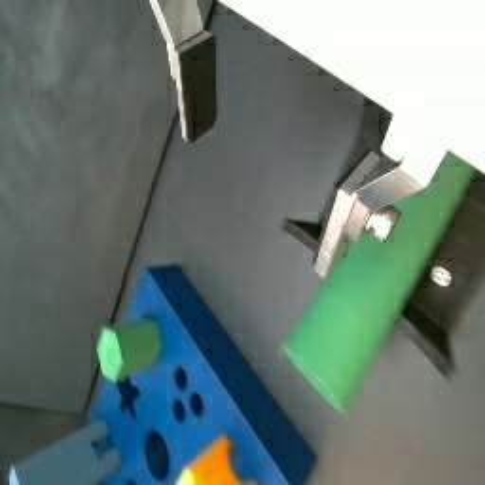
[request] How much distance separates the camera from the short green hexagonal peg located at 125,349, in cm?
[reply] 29.0 cm from the camera.
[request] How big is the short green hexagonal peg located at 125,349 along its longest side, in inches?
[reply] That's around 2.4 in.
